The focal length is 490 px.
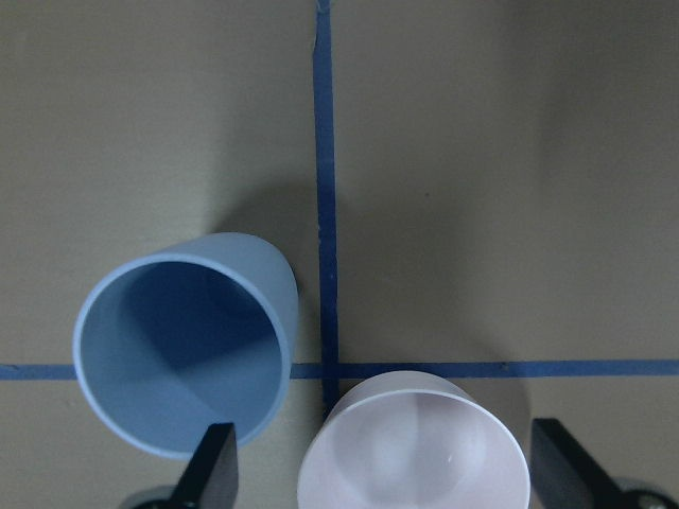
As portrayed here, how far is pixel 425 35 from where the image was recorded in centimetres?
24.8

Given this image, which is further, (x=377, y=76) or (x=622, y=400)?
(x=622, y=400)

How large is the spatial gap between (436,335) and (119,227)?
0.188 meters

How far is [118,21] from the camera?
0.250 meters

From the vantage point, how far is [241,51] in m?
0.252

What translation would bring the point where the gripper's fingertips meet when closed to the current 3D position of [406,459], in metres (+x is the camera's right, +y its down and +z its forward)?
(0.026, 0.065, 0.136)

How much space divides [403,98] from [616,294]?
0.161 metres

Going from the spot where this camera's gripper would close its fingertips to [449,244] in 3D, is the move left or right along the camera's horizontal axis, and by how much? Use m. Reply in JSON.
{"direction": "right", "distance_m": 0.046}

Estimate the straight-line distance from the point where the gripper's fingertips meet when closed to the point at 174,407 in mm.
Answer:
99

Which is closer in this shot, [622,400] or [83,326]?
[83,326]

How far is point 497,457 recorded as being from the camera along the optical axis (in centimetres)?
26.8

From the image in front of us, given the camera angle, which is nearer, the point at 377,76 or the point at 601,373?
the point at 377,76

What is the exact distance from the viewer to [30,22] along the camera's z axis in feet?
0.823

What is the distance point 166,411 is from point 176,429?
0.036 ft

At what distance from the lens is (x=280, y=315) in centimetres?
18.1

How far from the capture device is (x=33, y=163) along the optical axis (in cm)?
26.6

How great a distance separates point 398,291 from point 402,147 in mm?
79

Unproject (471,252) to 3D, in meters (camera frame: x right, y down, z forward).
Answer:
(0.071, -0.002, 0.271)

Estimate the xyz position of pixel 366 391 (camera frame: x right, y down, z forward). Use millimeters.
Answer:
(12, 69, 249)

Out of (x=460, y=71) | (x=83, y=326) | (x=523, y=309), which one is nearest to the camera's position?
(x=83, y=326)

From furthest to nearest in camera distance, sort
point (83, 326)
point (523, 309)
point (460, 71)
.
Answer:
point (523, 309)
point (460, 71)
point (83, 326)

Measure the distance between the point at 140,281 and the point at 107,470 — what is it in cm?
16.4

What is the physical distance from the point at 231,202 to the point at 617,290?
0.719 feet

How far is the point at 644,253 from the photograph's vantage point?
0.883 ft

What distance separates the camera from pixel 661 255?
10.60 inches

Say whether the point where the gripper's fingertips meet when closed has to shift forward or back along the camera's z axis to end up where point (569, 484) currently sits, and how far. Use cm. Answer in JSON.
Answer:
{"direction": "back", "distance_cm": 3.9}

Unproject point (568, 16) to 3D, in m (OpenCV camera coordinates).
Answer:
(0.113, -0.120, 0.245)
